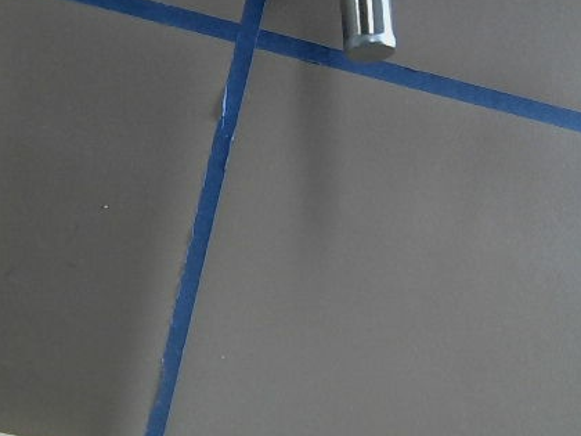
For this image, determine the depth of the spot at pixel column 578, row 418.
The camera is 14in from the spot at pixel column 578, row 418.
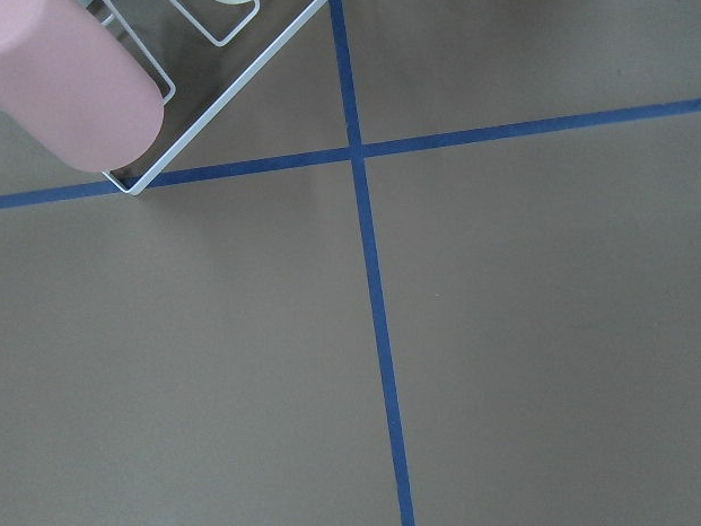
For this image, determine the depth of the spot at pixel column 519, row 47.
The camera is 16in from the spot at pixel column 519, row 47.
